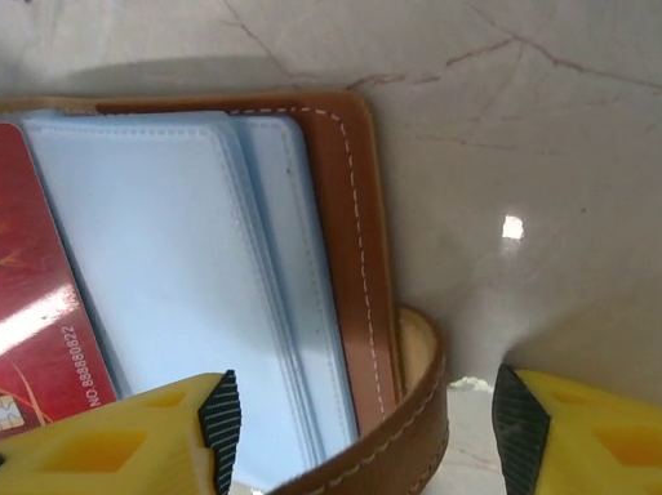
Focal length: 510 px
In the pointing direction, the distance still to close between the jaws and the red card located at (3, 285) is 3.1 centimeters.
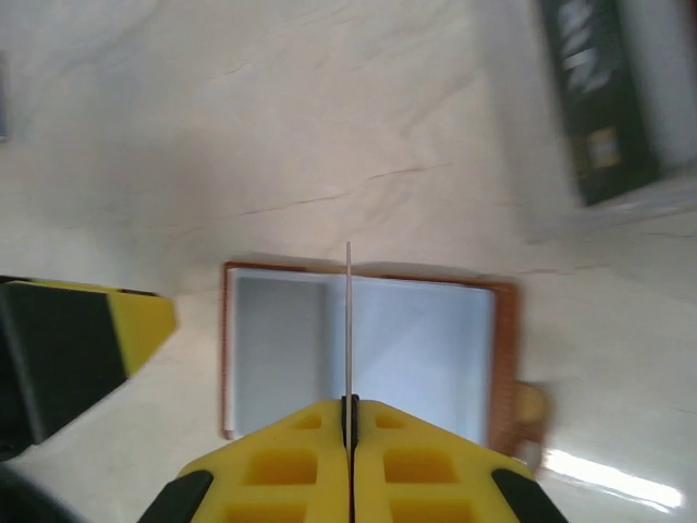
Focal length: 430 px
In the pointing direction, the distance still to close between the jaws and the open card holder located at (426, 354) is 7.7 centimeters.
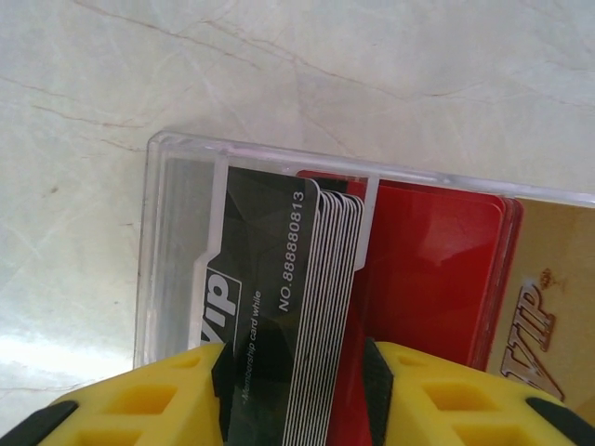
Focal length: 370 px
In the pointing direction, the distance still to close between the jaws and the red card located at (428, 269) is 0.6 centimeters.
